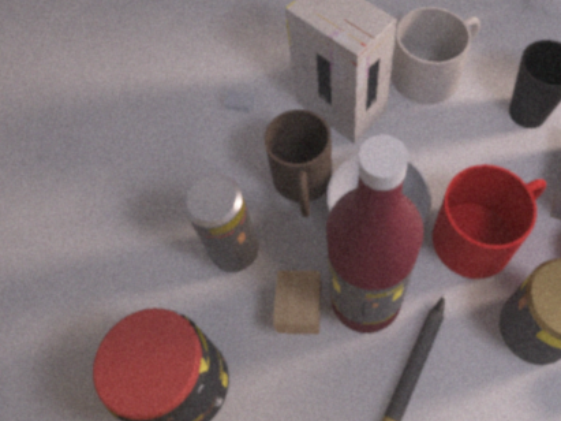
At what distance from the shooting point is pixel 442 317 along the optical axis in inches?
23.07

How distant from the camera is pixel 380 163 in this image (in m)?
0.341

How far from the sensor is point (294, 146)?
0.683 meters

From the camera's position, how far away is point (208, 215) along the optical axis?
1.719ft

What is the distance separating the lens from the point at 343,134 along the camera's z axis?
27.36 inches

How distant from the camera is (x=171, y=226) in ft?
2.205

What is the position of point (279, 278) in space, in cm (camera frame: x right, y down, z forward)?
(0.0, 6.6, 59.1)

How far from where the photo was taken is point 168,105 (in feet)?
2.433

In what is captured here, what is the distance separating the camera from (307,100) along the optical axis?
69.6 centimetres

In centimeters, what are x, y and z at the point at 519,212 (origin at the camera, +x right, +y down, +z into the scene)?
(25.0, 0.3, 58.2)

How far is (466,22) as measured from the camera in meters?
0.665
